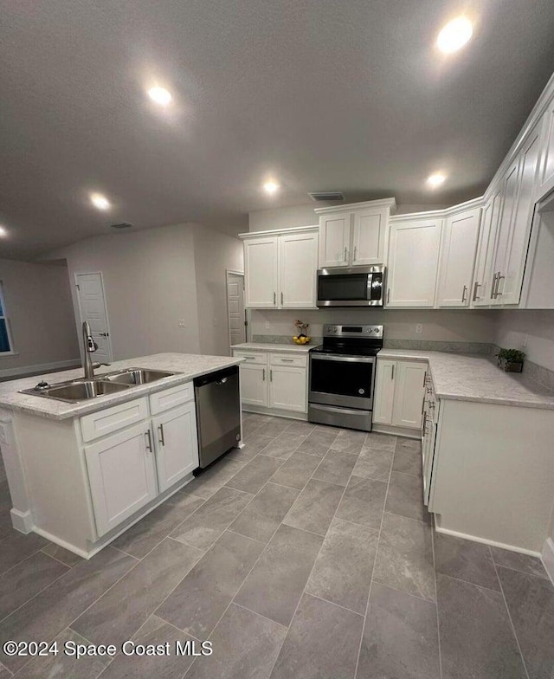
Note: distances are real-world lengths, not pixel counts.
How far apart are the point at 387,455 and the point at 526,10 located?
117 inches

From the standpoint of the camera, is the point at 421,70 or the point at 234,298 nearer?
the point at 421,70

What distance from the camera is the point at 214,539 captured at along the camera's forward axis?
173 cm

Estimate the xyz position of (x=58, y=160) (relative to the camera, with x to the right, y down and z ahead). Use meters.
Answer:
(-2.18, -1.78, 2.72)

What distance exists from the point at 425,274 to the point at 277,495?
2.68 m

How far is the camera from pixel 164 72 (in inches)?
63.2

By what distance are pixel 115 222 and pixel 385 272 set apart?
14.2 feet

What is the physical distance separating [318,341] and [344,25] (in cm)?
300

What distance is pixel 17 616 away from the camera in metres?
1.30

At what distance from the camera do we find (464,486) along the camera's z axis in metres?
1.73

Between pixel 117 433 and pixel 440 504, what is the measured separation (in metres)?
2.11

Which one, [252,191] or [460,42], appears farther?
[252,191]

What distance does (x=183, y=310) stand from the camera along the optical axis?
490cm

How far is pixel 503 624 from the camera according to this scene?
4.13ft

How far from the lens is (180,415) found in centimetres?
210

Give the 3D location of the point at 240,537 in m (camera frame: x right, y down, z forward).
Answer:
(-0.24, 1.27, 1.75)

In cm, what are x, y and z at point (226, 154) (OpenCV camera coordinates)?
(-46, -167, 247)

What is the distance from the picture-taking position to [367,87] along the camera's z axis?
1654 mm

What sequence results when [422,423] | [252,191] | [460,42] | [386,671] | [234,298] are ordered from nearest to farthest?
1. [386,671]
2. [460,42]
3. [422,423]
4. [252,191]
5. [234,298]

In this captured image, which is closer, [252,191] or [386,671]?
[386,671]

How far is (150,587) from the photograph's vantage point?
1430 mm

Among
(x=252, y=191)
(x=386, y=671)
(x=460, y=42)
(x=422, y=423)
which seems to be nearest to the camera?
(x=386, y=671)

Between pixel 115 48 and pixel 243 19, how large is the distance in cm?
74
